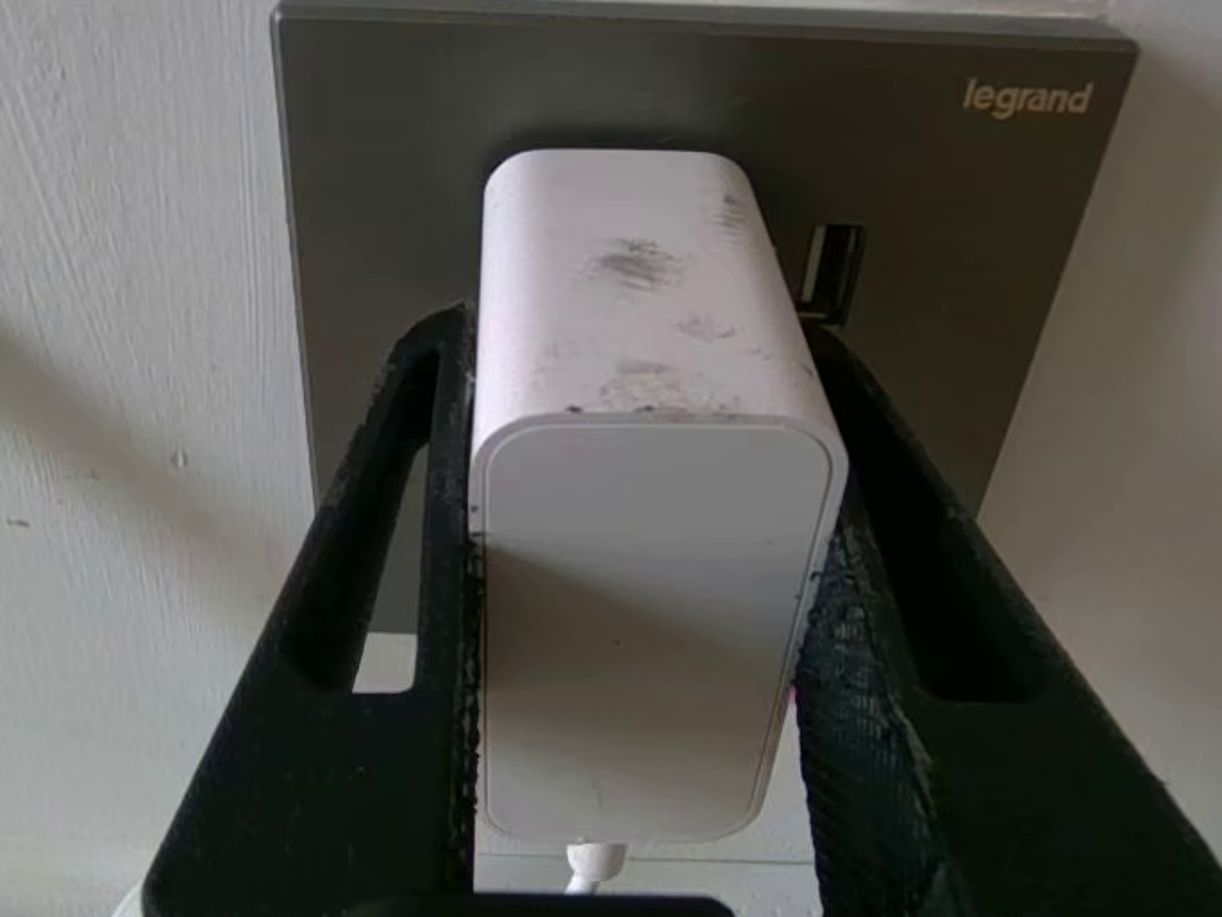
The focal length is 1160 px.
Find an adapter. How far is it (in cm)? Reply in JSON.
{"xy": [651, 453], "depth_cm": 9.2}
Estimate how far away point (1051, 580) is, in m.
0.168
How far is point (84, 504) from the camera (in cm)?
16.9
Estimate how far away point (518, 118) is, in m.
0.123
